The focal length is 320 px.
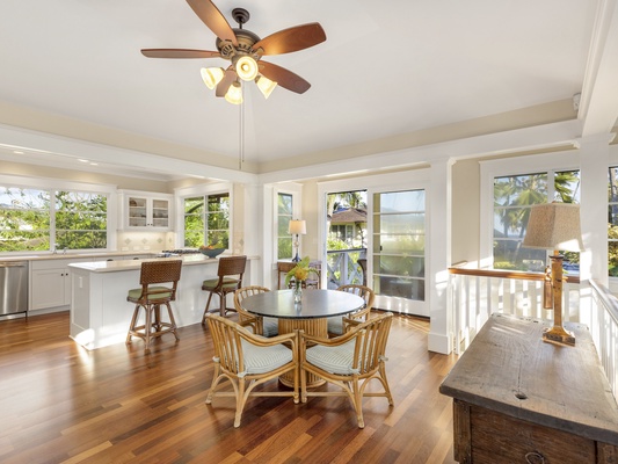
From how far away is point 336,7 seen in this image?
2.48 metres

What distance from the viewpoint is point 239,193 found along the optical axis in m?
5.91

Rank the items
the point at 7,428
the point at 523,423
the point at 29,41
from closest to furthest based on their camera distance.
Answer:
the point at 523,423, the point at 7,428, the point at 29,41

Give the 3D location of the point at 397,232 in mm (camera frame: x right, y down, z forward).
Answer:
(1412, 10, 5174)

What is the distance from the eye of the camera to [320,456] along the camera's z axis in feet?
6.17

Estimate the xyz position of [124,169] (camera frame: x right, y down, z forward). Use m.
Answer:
(-3.71, -1.24, 6.41)

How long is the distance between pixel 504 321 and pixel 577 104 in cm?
206

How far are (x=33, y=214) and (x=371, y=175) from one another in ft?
19.2

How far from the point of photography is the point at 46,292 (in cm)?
503

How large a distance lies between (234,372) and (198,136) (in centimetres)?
319

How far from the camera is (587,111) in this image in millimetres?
2340

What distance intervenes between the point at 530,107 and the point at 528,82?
307mm

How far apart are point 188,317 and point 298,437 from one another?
3023 millimetres

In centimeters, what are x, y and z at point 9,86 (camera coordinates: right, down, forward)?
(-267, -130, 283)

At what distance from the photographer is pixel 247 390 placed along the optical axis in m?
2.27

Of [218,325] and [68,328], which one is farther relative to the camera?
[68,328]

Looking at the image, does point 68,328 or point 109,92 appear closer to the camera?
point 109,92

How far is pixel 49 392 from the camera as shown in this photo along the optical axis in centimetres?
259

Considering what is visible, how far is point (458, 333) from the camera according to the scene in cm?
353

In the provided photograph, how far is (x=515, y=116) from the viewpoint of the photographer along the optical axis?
3133 millimetres

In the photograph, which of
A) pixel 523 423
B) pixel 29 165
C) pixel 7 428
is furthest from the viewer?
pixel 29 165

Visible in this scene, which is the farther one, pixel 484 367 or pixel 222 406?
pixel 222 406

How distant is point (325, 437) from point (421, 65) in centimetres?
310
